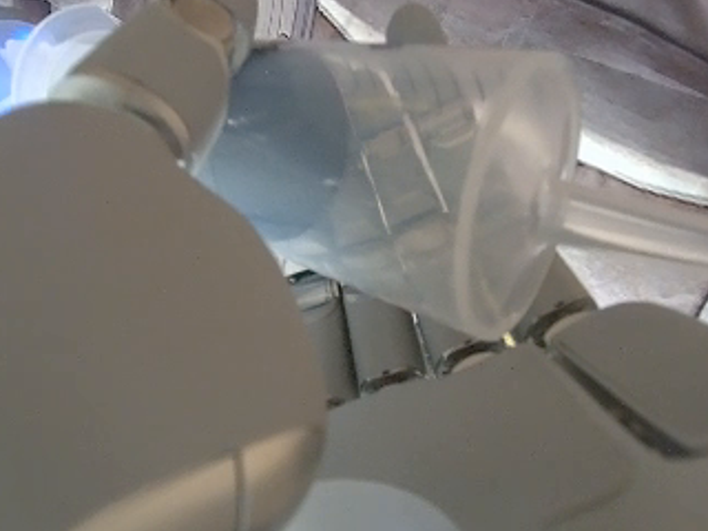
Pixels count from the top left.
What's the camera's distance to the spot at 552,7? Answer in inches. No need to be exact. Number only. 18
the depth at the spot at 664,127? Answer in inches. No need to be exact. Number only. 18
From the camera, how far is the spot at 618,16? Answer in inches. No need to be exact. Number only. 18
